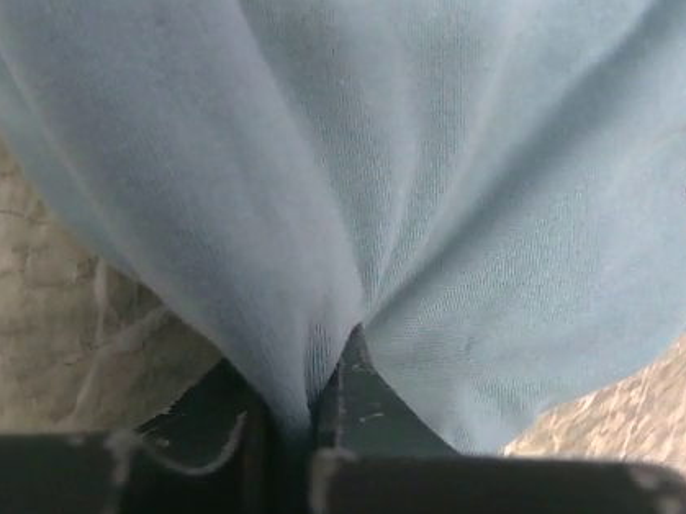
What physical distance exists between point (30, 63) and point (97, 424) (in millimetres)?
76

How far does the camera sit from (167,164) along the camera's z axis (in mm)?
115

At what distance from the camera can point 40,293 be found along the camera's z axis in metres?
0.126

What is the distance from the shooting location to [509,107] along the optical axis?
17.3 centimetres

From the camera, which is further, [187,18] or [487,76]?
[487,76]

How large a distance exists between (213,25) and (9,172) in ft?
0.156

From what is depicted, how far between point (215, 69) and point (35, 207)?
44 mm

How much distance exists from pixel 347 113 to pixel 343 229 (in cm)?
2.6

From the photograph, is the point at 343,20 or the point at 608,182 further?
the point at 608,182

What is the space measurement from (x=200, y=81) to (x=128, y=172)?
2.2 centimetres

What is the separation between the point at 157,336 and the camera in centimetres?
14.1

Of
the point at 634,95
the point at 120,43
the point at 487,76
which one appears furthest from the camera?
the point at 634,95

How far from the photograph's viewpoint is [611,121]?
7.24 inches

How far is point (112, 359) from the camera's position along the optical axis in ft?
0.449

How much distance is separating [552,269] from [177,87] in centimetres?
11.7

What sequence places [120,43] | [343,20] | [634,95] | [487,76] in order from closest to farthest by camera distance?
[120,43]
[343,20]
[487,76]
[634,95]

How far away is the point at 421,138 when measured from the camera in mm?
155

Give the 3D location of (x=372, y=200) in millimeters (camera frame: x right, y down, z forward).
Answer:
(7, -13, 149)

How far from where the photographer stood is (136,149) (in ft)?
0.370

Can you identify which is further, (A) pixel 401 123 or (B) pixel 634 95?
(B) pixel 634 95

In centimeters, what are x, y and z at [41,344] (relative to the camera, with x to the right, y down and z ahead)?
(-6.1, 1.8, 12.8)

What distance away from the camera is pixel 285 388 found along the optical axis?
96 millimetres

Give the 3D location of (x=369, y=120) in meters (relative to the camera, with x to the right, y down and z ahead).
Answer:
(0.006, -0.031, 0.146)
